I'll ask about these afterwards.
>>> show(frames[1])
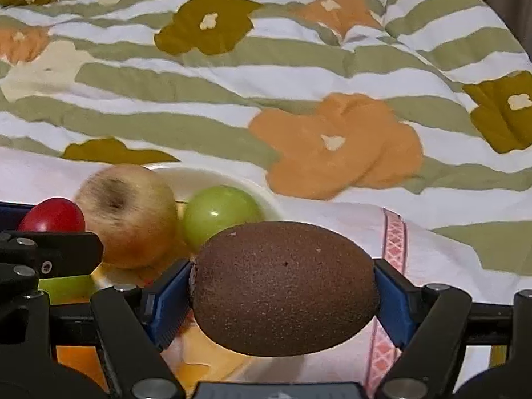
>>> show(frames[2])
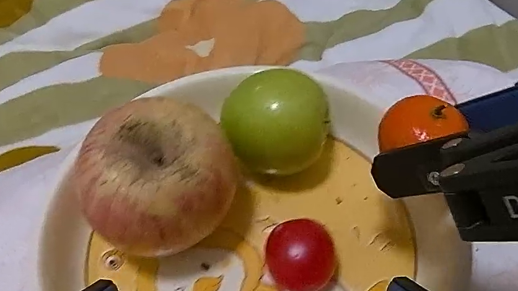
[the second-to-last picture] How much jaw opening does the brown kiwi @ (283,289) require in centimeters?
Around 5.5 centimetres
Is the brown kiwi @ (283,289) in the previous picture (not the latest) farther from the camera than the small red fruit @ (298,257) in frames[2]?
No
